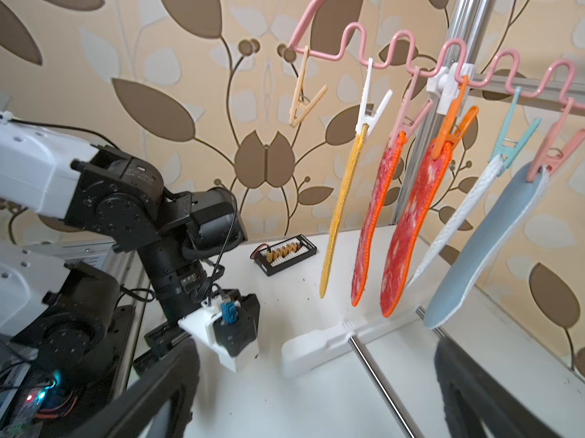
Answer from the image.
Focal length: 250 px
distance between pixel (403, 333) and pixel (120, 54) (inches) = 27.8
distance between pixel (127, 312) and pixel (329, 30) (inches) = 25.6
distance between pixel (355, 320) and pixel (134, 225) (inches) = 13.8
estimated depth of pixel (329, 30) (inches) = 20.7
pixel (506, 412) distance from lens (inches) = 2.4
